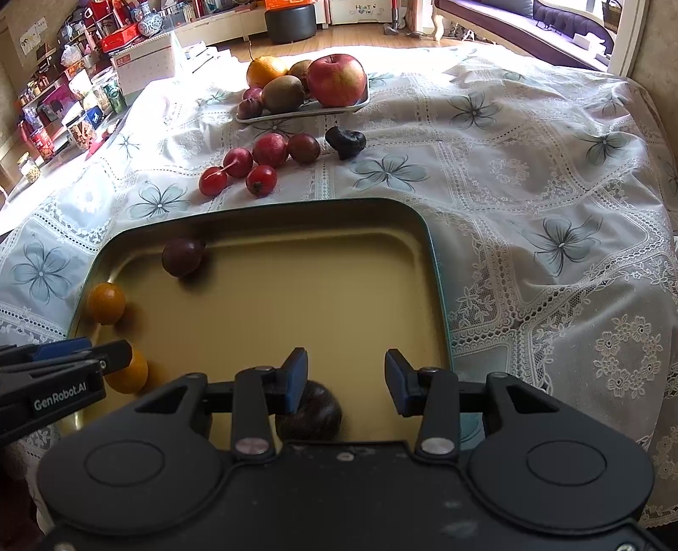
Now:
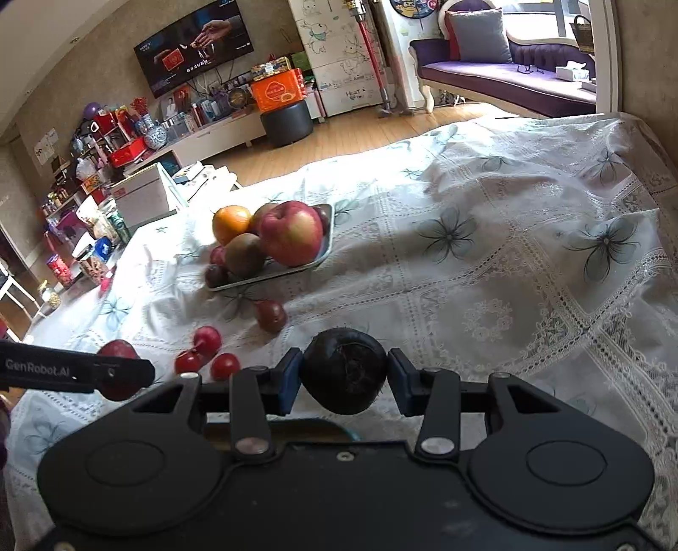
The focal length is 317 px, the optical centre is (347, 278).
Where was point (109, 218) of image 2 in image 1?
[104, 88]
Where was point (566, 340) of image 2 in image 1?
[572, 195]
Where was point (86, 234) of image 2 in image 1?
[76, 104]
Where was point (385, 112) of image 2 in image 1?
[392, 31]
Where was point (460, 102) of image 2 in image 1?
[469, 38]
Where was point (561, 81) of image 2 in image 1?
[576, 46]
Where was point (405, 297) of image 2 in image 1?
[438, 144]
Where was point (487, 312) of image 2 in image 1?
[508, 167]
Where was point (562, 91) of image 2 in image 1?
[575, 54]
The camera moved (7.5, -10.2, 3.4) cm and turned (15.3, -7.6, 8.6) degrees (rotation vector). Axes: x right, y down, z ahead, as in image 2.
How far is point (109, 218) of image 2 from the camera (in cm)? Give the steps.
In image 1: (104, 88)
Lens distortion: too large to triangulate
Estimated depth ≈ 96.6 cm
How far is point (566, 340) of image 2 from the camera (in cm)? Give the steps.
In image 1: (572, 195)
Lens distortion: too large to triangulate
Estimated depth ≈ 19.9 cm
